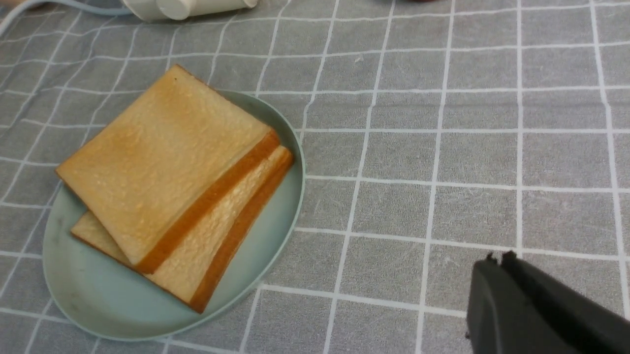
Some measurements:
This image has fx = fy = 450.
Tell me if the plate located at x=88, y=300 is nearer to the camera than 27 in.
Yes.
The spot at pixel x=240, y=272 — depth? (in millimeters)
About 278 mm.
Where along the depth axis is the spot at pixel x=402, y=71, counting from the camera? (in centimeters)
About 33.3 cm.
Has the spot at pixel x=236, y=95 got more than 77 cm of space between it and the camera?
No.
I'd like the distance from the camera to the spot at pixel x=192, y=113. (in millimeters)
About 315 mm.
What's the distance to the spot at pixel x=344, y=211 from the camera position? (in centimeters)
About 28.5 cm.
